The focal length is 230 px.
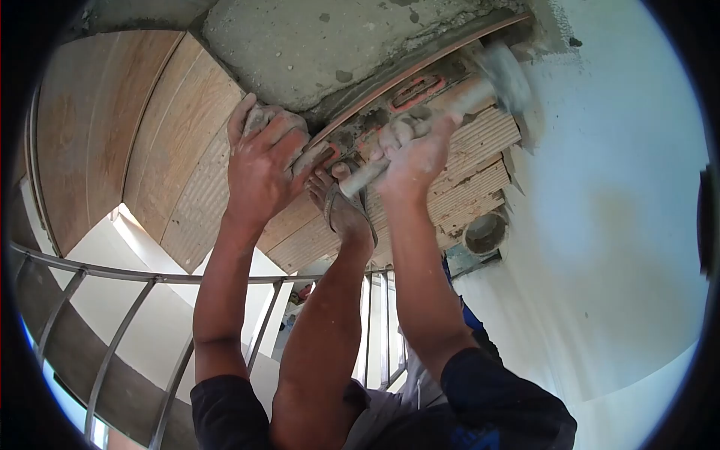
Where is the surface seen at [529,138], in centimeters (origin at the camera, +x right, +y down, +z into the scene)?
(35.2, -18.0, 37.5)

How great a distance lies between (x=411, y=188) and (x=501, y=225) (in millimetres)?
1240

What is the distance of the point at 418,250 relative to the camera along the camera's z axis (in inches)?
10.50

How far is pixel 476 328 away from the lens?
119.0 cm

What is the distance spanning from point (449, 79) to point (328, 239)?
0.473 meters

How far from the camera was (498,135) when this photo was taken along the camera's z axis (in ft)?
1.370

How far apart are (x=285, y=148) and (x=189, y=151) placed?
0.576ft

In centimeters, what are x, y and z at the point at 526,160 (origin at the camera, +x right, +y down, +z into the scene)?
(41.4, -16.0, 46.8)

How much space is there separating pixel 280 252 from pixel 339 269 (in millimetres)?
301

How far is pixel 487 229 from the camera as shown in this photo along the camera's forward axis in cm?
128.0

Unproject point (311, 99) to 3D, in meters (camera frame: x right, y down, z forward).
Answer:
(-0.062, -0.145, 0.240)

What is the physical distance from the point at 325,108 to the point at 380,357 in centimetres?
90.2

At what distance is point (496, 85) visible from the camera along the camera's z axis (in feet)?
0.703

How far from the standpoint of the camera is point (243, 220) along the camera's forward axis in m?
0.238

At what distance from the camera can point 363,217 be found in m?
0.481

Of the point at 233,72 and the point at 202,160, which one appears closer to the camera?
the point at 233,72

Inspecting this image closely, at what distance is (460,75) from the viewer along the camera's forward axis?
1.108ft

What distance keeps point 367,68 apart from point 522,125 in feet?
1.190

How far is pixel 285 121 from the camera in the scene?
20.7 centimetres
